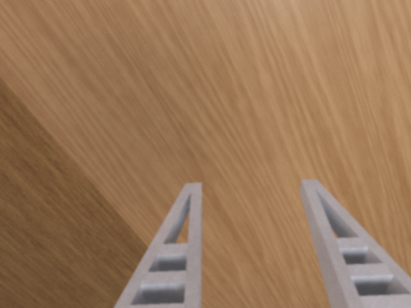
Prompt: Compute the depth of pixel (11, 241) in camera coordinates. Answer in inches. Number only.
Response: 66

Prompt: Compute the depth of pixel (295, 287) in camera coordinates. Answer in inches. Number only.
Response: 20

Prompt: Compute the depth of pixel (409, 200) in camera coordinates. Answer in inches. Number only.
Response: 16

Prompt: Compute the depth of pixel (15, 290) in camera coordinates. Answer in inches. Number only.
Response: 74

Prompt: Compute the depth of pixel (308, 120) in camera coordinates. Answer in inches. Number only.
Response: 14

Prompt: Compute the depth of pixel (89, 120) in camera coordinates. Answer in inches. Number only.
Response: 14

Prompt: Report the point-to-point distance between pixel (11, 241) and pixel (409, 200). Answer in inches. Number only.
Response: 68

Prompt: How much distance separates the camera from pixel (7, 136), in inches? Number only.
Response: 53

